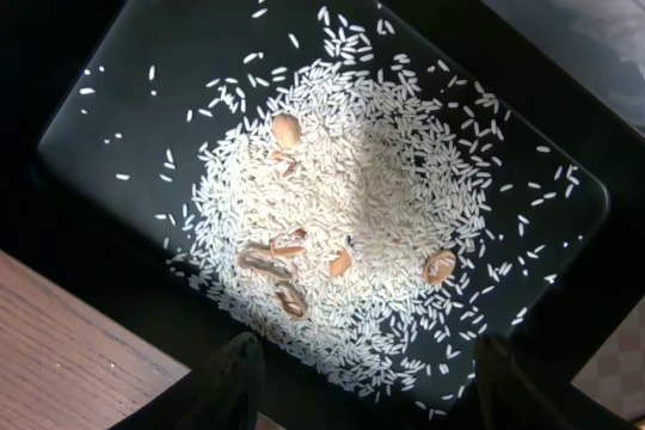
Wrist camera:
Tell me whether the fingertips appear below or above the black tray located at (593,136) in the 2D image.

below

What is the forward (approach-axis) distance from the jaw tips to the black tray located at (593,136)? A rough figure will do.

10 cm

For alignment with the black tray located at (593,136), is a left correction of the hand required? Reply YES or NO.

NO

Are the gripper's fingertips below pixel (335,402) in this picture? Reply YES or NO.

NO

